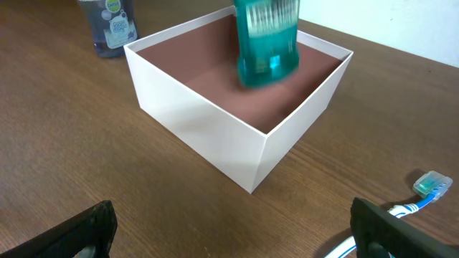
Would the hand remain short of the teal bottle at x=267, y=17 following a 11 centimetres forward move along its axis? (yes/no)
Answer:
Yes
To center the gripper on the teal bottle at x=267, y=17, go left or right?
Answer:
The teal bottle at x=267, y=17? right.
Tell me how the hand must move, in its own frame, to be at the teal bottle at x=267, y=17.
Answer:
Move the gripper 3.9 centimetres right, 7.6 centimetres up and 18.7 centimetres forward.
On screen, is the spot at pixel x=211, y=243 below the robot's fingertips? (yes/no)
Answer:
Yes.
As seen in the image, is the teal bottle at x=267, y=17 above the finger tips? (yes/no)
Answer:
Yes.
